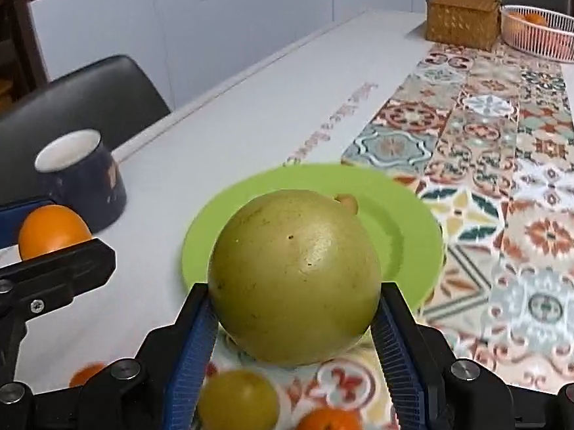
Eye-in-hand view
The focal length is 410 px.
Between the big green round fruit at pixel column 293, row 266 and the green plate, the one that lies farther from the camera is the green plate.
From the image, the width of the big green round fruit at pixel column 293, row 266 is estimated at 42 millimeters.
